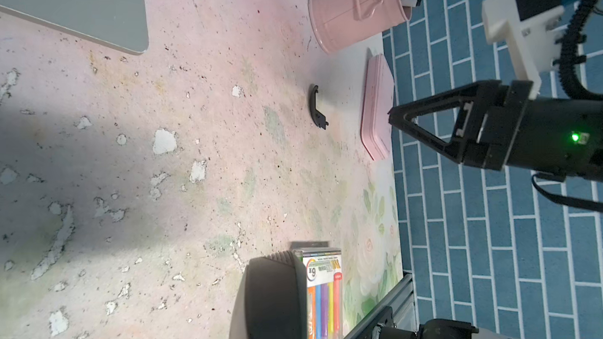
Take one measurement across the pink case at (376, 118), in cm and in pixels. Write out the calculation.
True size ≈ 19.9 cm
Opposite edges: (375, 160), (379, 54)
Size in the image = √((379 - 375)² + (160 - 54)²) = 106 px
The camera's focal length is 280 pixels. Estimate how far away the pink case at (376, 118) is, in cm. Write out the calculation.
Depth = focal length · true size / size in the image = 280 · 19.9 / 106 = 52.6 cm
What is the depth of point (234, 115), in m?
0.274
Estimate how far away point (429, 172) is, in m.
0.694
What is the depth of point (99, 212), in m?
0.175
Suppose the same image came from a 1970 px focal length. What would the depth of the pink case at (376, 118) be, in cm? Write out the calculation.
Depth = focal length · true size / size in the image = 1970 · 19.9 / 106 = 369.8 cm
